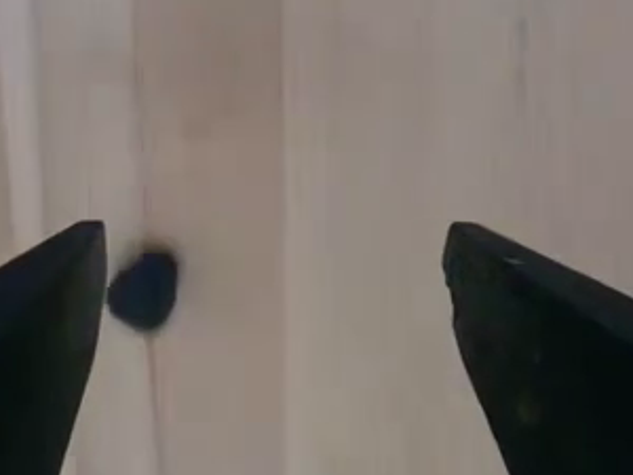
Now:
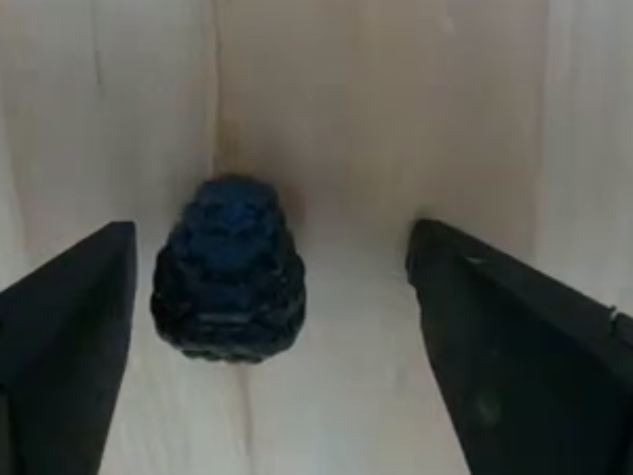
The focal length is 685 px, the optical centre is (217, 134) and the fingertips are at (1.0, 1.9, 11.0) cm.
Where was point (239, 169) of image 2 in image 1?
[158, 251]
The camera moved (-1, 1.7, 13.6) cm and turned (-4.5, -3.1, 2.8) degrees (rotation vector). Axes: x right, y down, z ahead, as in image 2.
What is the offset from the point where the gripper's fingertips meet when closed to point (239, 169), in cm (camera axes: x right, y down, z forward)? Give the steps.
Match in image 1: (158, 251)
Lens distortion: small
Corrected for the turn = (158, 251) rotated by (4.5, 3.1, -2.8) degrees = (200, 198)
Parallax in x = 200 - 239 = -39 px
Pixels from centre = 200 - 217 = -17 px
Depth = (focal length × move right - pixels from centre × move ahead) / parallax = (685 × (-1) - (-17) × 13.6) / (-39) = (-685 - (-231.2)) / (-39) = -453.8 / (-39) = 11.6 cm
Right of the camera = (x - centre x) × depth / focal length = (239 - 217) × 11.6 / 685 = 0.4 cm
Down from the camera = (y - centre y) × depth / focal length = (169 - 134) × 11.6 / 685 = 0.6 cm
Offset = (right, down, depth) - fingertips = (0.4, 0.6, 11.6) - (1.0, 1.9, 11.0) = (-0.6, -1.3, 0.6) cm
Between the fingers? maybe
